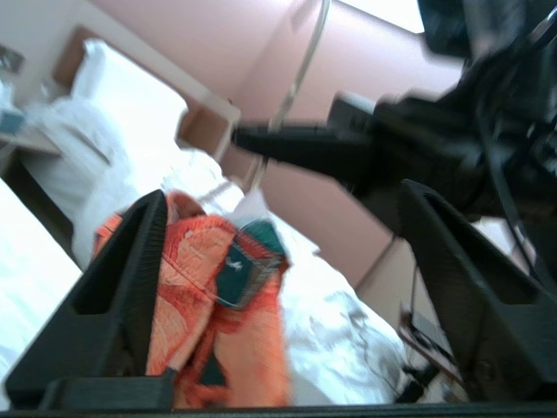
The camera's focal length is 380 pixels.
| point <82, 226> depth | 1.3 meters |
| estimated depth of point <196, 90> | 2.7 meters |
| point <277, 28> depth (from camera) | 3.0 meters |
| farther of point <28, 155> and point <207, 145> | point <207, 145> |
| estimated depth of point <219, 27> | 2.5 meters |
